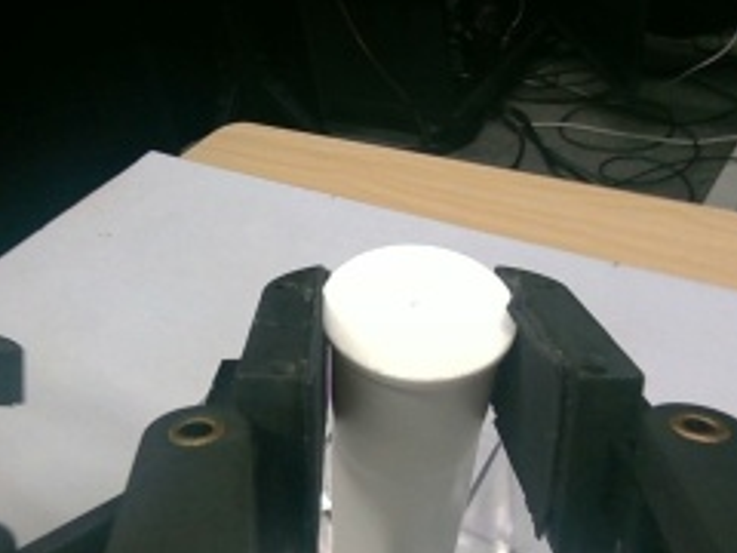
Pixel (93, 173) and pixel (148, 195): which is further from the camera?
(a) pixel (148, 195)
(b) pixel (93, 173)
(b)
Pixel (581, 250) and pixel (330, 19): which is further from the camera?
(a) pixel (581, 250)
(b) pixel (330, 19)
(b)
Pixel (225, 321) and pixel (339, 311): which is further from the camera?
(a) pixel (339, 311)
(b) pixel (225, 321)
(b)
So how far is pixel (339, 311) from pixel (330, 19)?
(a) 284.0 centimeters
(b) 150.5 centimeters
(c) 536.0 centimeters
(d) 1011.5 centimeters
(b)
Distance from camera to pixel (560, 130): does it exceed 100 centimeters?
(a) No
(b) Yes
(b)
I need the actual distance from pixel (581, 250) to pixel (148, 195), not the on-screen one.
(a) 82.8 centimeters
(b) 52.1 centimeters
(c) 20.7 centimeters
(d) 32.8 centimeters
(d)
